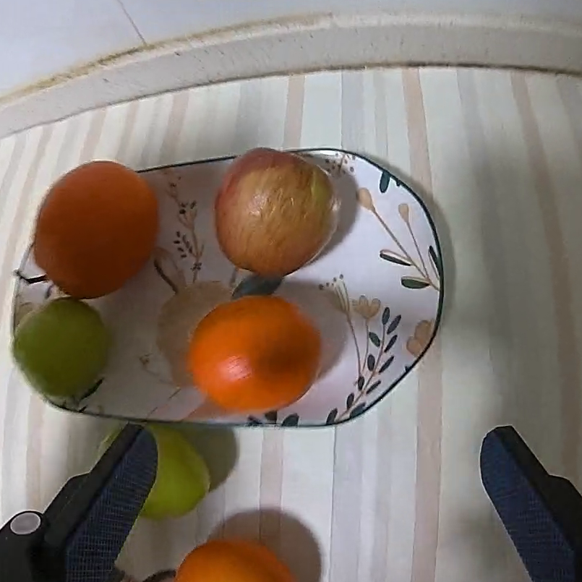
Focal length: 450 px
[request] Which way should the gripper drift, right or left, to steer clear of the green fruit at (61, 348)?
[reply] right
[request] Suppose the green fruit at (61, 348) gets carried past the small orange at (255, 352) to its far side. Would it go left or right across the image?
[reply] right
